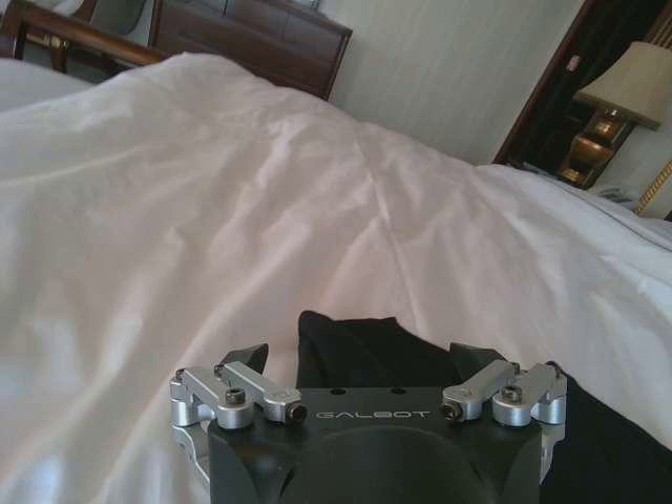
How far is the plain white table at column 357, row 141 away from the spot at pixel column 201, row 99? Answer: I can't tell, because I don't see any plain white table.
what is distance of the spot at pixel column 318, row 181 to the camera Answer: 0.65 m.
How far are the dark cloth at column 362, row 352 and the spot at pixel column 427, row 26 from each other? Answer: 3.31 m.
